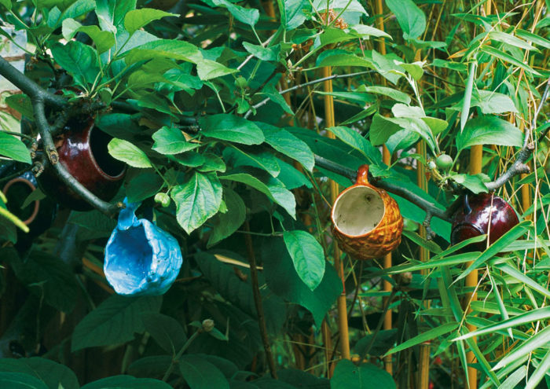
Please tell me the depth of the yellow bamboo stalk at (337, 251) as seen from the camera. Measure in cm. approximately 132.5 centimeters
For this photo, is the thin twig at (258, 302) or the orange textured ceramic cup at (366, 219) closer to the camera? the orange textured ceramic cup
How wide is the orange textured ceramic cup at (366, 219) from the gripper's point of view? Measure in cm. approximately 8.7 centimeters
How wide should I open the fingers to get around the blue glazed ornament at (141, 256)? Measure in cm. approximately 9.3 centimeters
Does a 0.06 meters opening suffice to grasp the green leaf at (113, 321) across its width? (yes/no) no
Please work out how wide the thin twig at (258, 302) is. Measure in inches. approximately 0.4 inches
